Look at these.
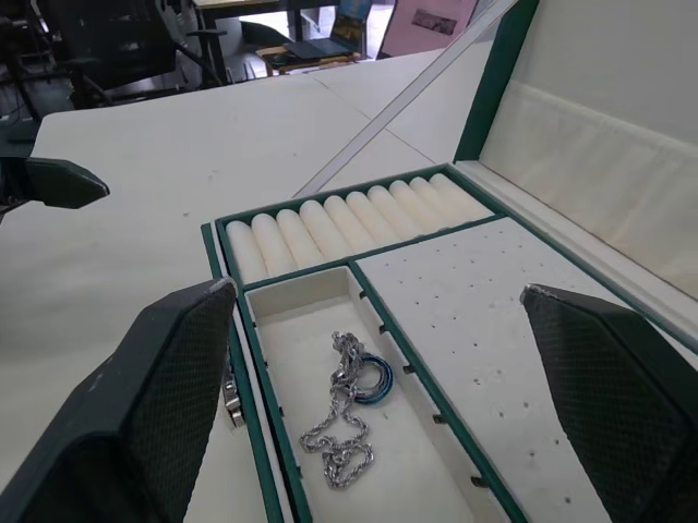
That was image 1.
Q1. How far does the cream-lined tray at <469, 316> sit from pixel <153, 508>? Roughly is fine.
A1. about 141 millimetres

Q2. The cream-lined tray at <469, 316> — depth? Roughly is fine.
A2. about 178 millimetres

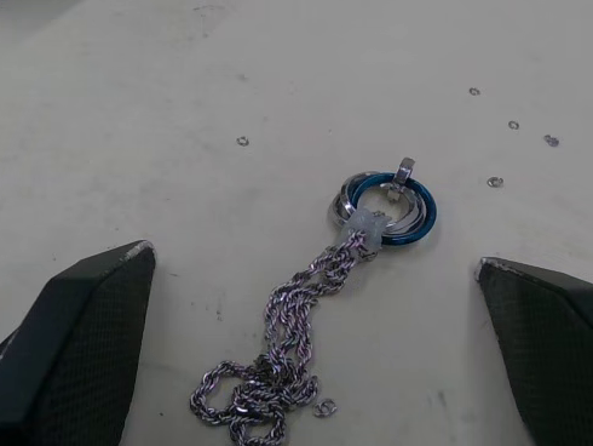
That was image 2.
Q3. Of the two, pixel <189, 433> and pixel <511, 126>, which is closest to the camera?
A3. pixel <189, 433>

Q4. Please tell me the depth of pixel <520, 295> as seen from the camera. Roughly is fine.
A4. about 87 millimetres

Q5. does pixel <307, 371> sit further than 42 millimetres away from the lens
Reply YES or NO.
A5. YES

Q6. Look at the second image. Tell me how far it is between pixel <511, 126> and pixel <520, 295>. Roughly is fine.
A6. about 74 millimetres

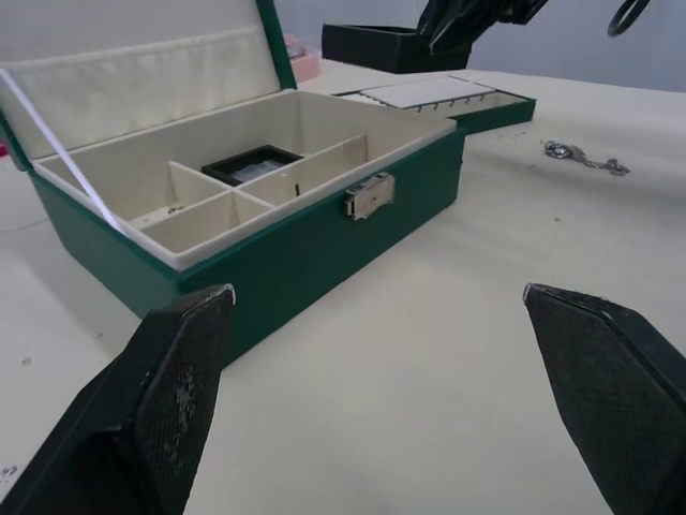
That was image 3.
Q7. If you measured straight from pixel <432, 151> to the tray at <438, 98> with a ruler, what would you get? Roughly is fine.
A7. about 265 millimetres

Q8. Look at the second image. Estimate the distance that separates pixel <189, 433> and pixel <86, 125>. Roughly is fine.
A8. about 88 millimetres

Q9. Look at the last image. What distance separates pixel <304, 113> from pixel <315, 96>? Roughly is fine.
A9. about 21 millimetres

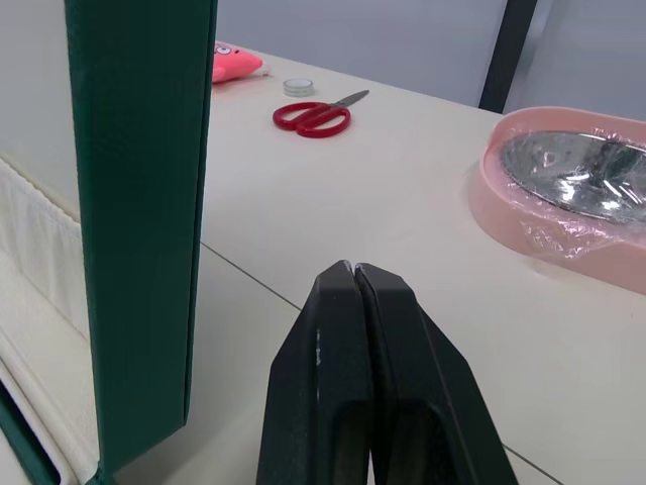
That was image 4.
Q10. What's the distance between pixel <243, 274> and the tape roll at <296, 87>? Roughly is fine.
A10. about 334 millimetres

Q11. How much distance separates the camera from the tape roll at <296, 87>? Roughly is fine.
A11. about 504 millimetres

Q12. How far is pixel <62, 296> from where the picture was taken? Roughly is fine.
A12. about 149 millimetres

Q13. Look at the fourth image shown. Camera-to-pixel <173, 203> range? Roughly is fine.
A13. about 87 millimetres

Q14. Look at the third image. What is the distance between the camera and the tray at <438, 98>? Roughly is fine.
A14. about 497 millimetres

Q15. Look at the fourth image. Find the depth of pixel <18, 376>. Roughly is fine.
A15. about 134 millimetres

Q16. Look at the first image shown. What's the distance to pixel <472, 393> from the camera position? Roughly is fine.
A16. about 150 millimetres

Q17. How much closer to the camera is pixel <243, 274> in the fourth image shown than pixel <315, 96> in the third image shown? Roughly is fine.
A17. 117 millimetres

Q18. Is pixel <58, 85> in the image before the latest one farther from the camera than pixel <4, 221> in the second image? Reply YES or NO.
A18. YES

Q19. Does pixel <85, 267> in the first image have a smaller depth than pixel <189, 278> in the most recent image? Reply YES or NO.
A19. NO

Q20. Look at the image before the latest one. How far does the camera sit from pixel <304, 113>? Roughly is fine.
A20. about 385 millimetres

